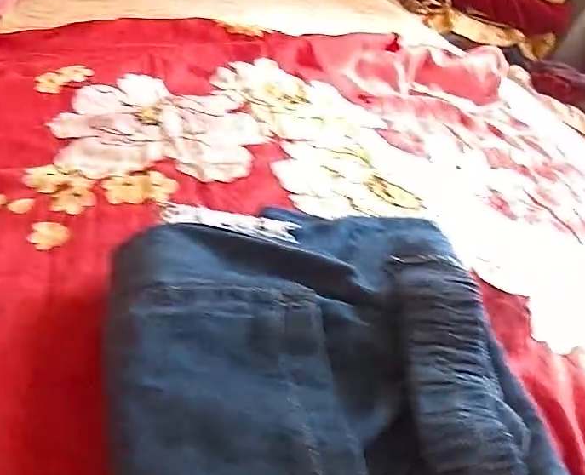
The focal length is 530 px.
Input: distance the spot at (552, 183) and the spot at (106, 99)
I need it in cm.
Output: 40.6 cm.
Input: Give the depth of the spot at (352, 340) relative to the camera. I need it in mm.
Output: 187 mm.
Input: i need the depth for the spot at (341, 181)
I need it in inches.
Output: 14.7 in.
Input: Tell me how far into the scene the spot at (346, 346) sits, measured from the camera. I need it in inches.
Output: 7.3 in.
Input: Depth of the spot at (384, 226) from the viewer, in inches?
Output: 11.2 in.
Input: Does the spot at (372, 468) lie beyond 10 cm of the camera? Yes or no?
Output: Yes.
